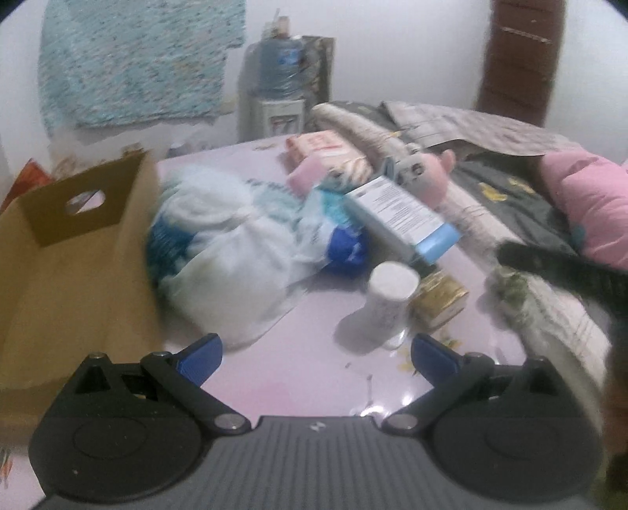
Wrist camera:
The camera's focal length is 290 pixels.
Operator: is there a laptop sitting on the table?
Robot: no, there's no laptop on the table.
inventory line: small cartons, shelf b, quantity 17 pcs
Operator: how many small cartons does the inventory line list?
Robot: it lists 17 pcs of small cartons.
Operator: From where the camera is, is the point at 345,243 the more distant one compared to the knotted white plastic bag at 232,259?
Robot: yes
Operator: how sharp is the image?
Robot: fairly soft and a bit blurry
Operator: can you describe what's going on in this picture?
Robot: a gripper with blue-tipped fingers is facing a pale pink table with a cardboard box, a white plastic bag, a carton and some other small items on it. behind and to the right there's patterned bedding with a pink pillow, and a water jug stands near the back wall.
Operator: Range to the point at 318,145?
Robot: about 0.548 meters
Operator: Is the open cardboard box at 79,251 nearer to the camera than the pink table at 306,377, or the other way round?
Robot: the pink table
